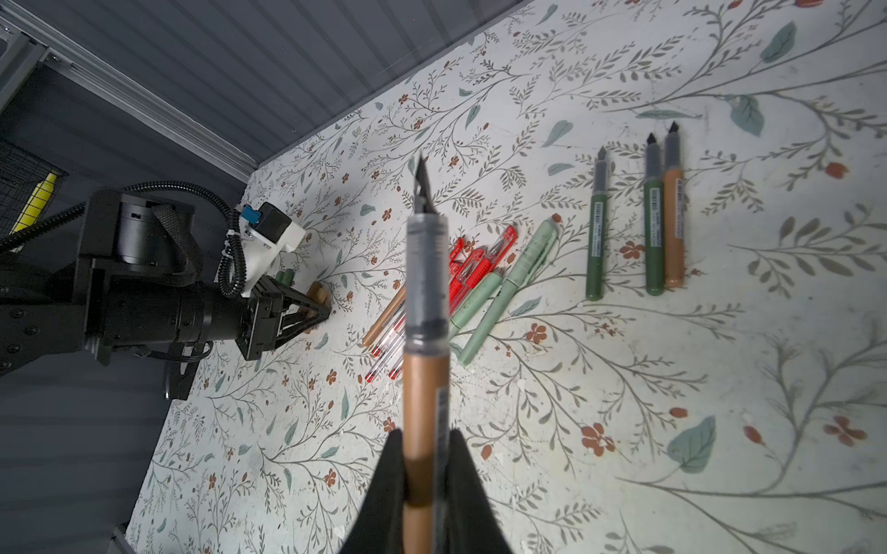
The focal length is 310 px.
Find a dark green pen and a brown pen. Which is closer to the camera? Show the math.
Dark green pen: pixel (598, 193), depth: about 24.8 cm
Brown pen: pixel (420, 447), depth: about 7.2 cm
Compare the depths: 7.2 < 24.8
Answer: brown pen
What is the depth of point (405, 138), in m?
0.444
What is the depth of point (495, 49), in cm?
39.3
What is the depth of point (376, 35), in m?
0.485
